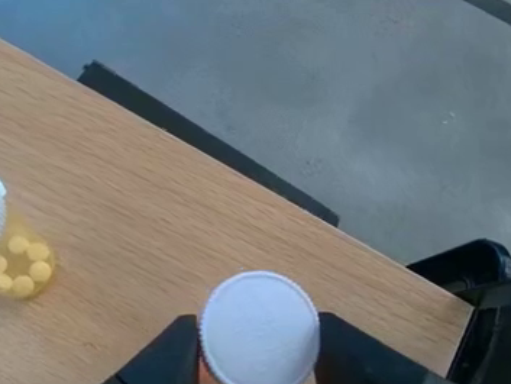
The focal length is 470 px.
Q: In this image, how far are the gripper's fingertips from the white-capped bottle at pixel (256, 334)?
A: 14 mm.
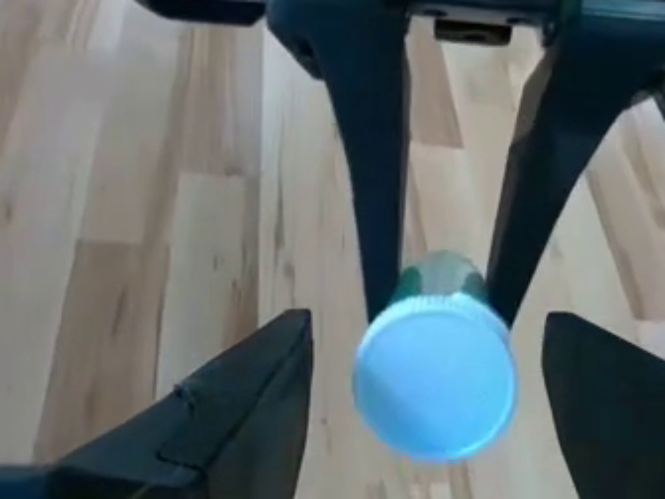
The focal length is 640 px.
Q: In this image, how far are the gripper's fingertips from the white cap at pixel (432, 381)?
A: 7 mm.
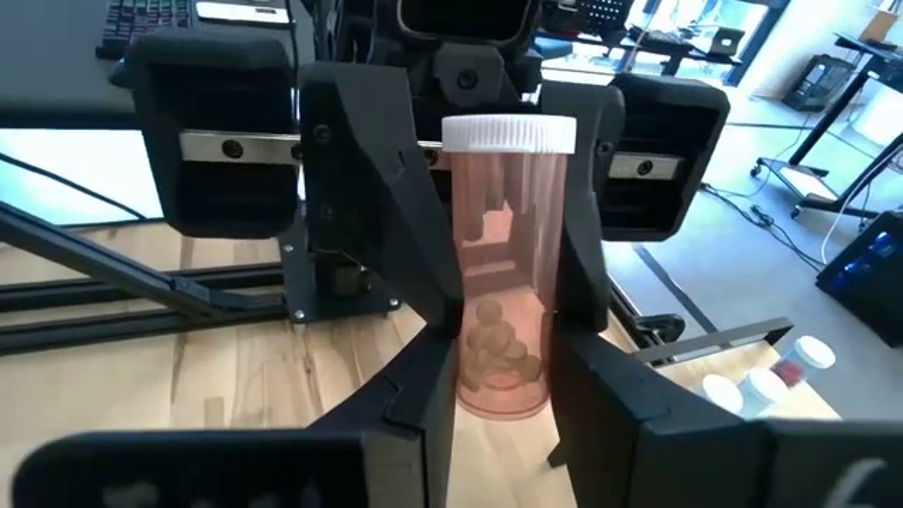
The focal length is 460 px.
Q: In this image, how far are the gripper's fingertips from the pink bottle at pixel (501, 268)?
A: 23 mm.
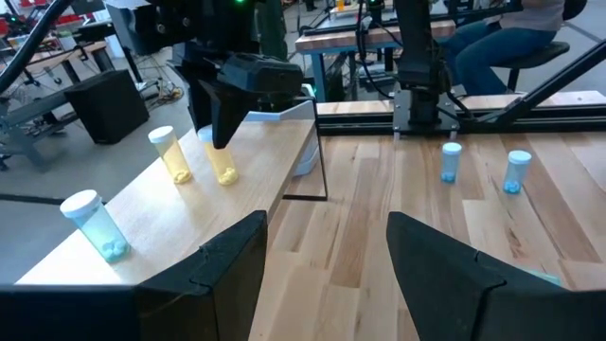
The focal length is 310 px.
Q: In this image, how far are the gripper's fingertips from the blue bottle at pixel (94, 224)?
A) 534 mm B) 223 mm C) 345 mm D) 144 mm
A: B
